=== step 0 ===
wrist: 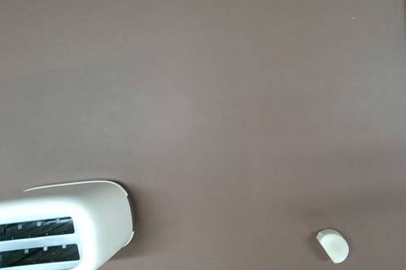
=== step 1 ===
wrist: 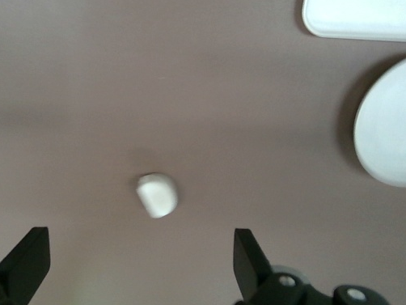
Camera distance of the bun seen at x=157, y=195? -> 0.475 metres
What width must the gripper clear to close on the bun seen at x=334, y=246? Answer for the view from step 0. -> 0.045 metres
